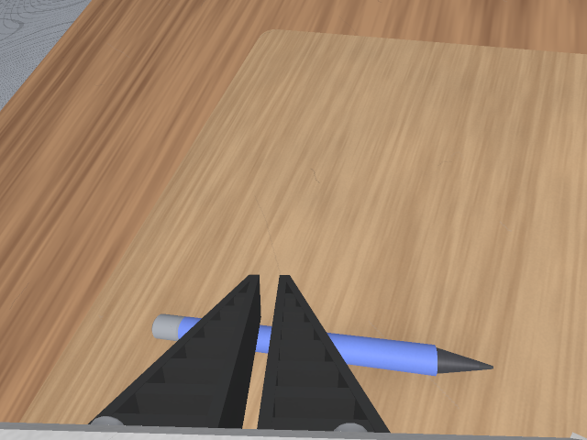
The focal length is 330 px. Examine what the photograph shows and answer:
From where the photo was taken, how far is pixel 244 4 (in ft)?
0.824

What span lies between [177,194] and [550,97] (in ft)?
0.644

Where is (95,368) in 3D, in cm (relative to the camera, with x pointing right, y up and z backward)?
(-8.9, -6.7, -14.9)

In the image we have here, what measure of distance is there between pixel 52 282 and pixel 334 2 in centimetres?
24.8

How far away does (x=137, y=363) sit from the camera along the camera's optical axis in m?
0.146

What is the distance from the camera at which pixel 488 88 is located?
17.1 centimetres

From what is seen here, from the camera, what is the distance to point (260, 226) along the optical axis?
16.3 cm

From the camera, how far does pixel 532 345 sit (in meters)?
0.119

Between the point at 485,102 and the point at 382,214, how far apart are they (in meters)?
0.082

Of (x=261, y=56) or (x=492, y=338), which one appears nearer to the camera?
(x=492, y=338)

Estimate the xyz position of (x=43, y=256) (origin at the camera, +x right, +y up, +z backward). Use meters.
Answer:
(-0.139, -0.020, -0.184)

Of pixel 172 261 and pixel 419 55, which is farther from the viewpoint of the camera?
pixel 419 55

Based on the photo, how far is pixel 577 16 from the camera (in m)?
0.180

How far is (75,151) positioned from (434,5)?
0.249 metres

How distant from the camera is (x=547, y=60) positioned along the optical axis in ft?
0.561

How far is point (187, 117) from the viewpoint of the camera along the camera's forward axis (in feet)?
0.686

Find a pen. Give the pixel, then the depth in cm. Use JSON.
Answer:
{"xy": [352, 349], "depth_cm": 12.1}
